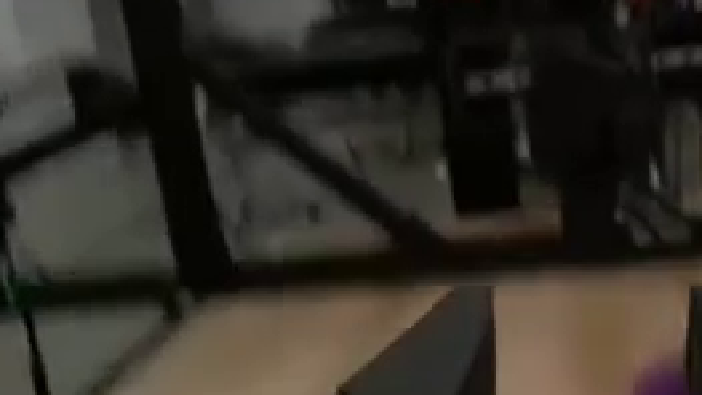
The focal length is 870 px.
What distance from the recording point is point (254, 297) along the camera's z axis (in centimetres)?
82.6

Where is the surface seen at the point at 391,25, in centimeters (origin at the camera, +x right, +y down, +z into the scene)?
(5.9, -23.9, 121.3)

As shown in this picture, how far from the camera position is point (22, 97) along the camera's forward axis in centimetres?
97.4

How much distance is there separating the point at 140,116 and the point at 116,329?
0.190 meters

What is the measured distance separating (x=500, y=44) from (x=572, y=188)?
223 mm

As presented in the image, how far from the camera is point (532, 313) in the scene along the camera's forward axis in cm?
66.8

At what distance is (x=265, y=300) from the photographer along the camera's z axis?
0.812 m

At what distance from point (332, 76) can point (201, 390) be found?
1.944ft

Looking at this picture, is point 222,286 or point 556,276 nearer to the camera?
point 556,276

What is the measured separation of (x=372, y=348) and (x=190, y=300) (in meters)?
0.238

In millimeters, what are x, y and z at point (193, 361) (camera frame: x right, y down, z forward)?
(-117, 126, 701)

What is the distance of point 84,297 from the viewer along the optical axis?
0.884 m

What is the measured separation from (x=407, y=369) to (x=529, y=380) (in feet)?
1.652

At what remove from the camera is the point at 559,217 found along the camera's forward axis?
77.1cm

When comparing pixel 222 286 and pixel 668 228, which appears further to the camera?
pixel 222 286

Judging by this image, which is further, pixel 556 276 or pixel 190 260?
pixel 190 260

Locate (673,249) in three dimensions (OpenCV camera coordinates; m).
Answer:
(0.284, 0.046, 0.732)

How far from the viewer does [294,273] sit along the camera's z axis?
84.4 cm

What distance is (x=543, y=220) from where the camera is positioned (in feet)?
2.761

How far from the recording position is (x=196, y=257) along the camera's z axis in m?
0.820

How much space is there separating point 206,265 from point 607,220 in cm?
36.4
